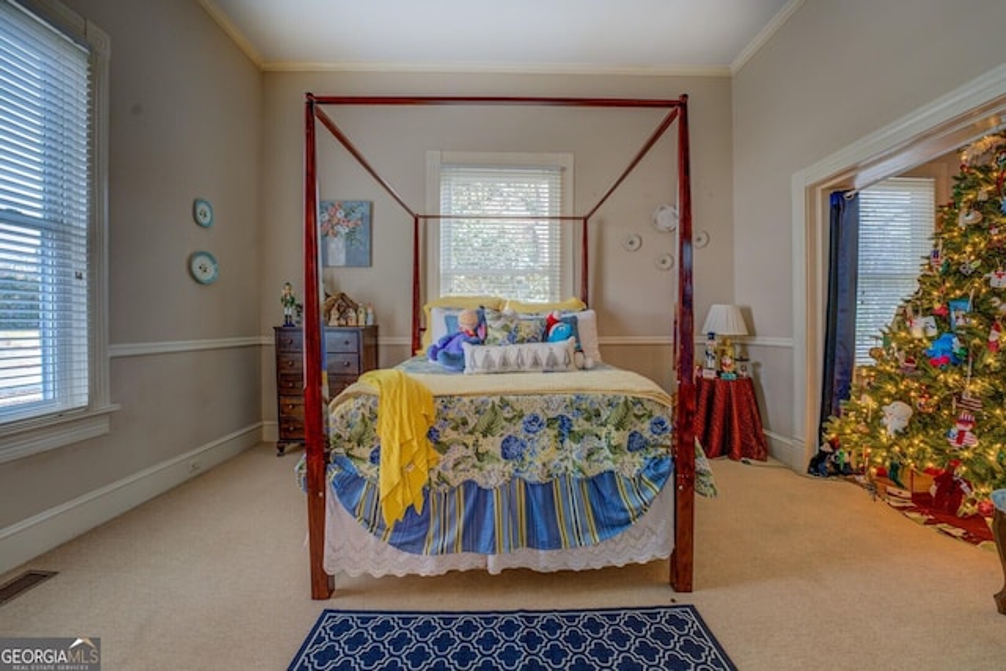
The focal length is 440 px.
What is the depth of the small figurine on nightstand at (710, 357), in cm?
358.4
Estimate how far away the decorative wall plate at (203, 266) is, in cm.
309.6
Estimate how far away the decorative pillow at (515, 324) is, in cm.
283.8
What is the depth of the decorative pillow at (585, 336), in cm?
304.6
